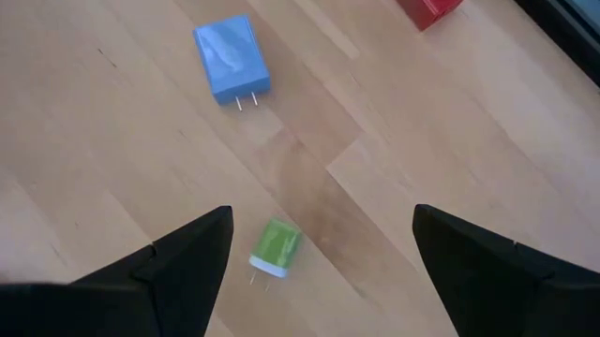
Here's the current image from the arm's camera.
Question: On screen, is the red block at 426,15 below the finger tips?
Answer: No.

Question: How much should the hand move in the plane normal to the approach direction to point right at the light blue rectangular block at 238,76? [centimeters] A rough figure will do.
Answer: Go 6 cm left and 4 cm up.

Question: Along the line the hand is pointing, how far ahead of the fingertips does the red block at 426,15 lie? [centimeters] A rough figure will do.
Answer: About 19 cm along the axis.

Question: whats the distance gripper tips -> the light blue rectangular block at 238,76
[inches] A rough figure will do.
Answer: About 6 in straight-line.

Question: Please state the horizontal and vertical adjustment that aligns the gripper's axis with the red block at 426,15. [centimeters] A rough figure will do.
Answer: The gripper should go 10 cm right and 9 cm up.

